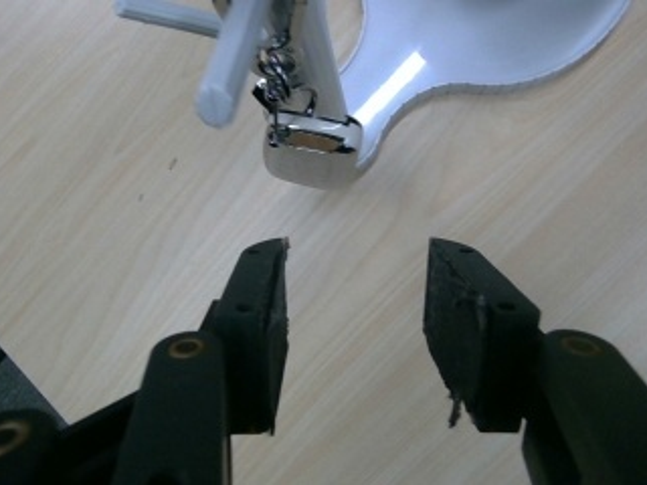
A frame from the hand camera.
Give me the depth of the spot at pixel (605,221). Tell me briefly. Answer: Close to 10.6 inches.
Let me check the distance from the spot at pixel (411,354) to the spot at pixel (433,33). Tell me briefly. Answer: About 8.0 inches apart.
Which has more distance from the camera: the spot at pixel (29,104) or the spot at pixel (555,118)? Answer in a sentence. Answer: The spot at pixel (29,104) is further.
Would you say the spot at pixel (67,120) sits under 20 inches away from the camera? Answer: Yes
Which object has the greater depth, the spot at pixel (251,287) or the spot at pixel (433,33)? Tell me briefly. Answer: the spot at pixel (433,33)
How far away does the spot at pixel (411,354) sit from the point where this was shot? Tell me briefly. Answer: About 11.2 inches from the camera.
How far is the spot at pixel (29,104) located from the spot at pixel (555,118)? Tell me briefly. Answer: roughly 14.4 inches
